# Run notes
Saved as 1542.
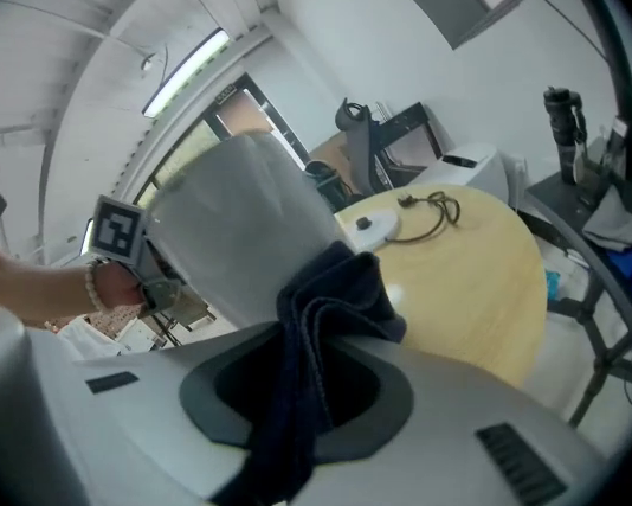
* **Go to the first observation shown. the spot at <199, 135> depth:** 210 cm
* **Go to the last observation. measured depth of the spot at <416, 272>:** 23 cm
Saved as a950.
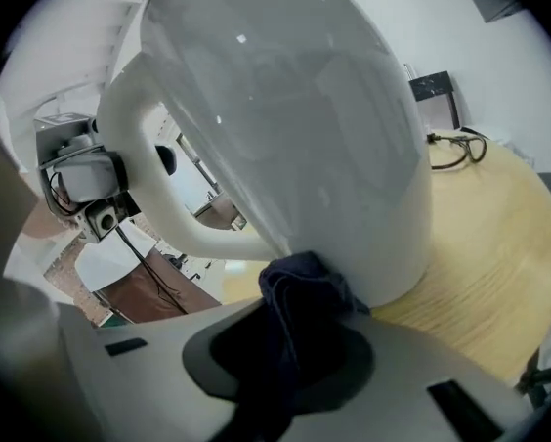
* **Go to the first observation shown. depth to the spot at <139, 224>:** 14 cm
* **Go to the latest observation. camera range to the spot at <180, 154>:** 330 cm
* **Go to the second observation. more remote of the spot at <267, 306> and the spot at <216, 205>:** the spot at <216, 205>
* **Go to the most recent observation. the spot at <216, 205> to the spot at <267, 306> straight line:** 262 cm
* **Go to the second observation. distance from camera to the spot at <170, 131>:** 277 cm
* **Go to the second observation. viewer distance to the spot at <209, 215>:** 265 cm
